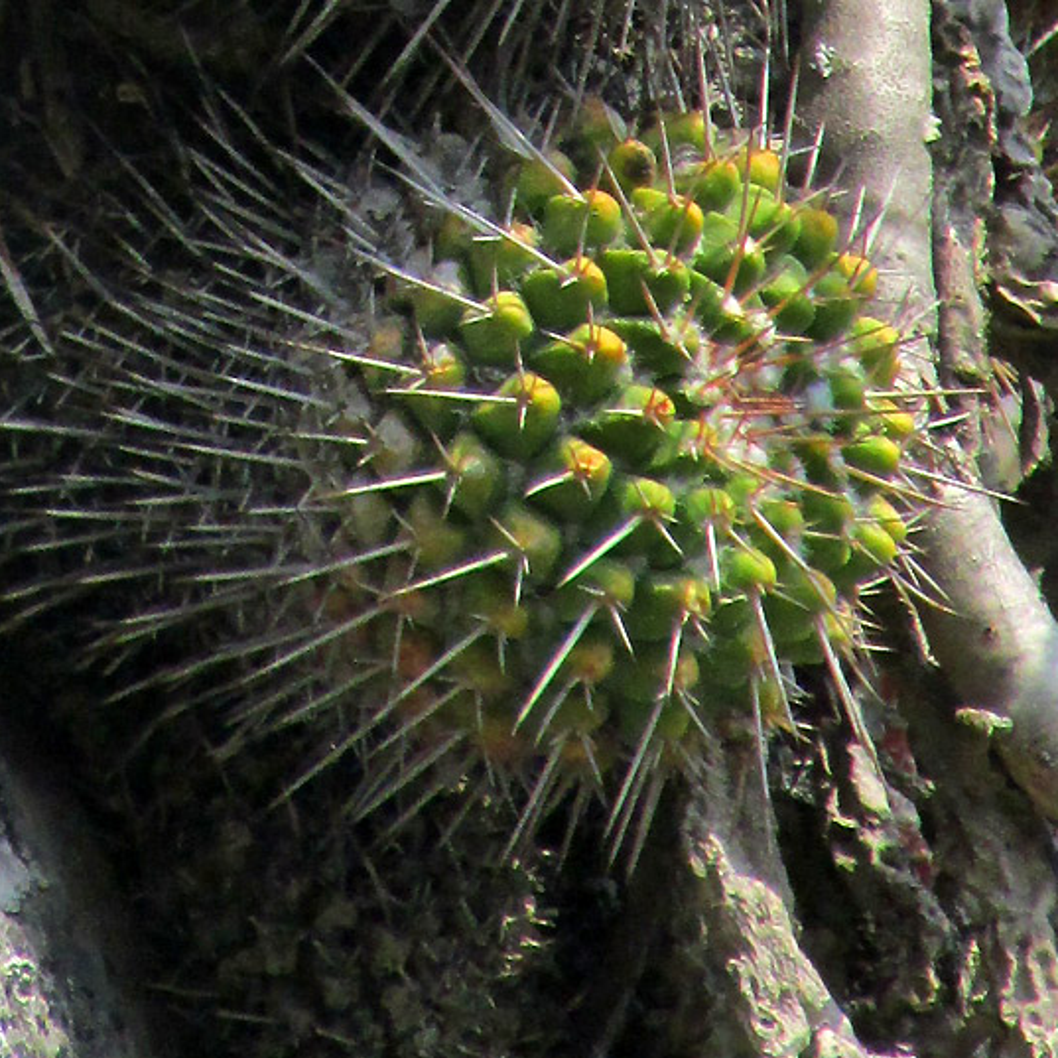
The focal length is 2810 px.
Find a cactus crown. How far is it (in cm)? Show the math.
Location: (597, 471)
Opposite edges: (361, 814), (781, 152)
Span in pixels = √((781 − 361)² + (814 − 152)²) = 784 px
True span ≈ 10.2 cm
Depth = focal length × true span ÷ span in pixels = 2810 × 10.2 ÷ 784 = 36.6 cm
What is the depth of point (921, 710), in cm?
45.5
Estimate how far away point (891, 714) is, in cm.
45.1
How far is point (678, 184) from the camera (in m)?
0.38
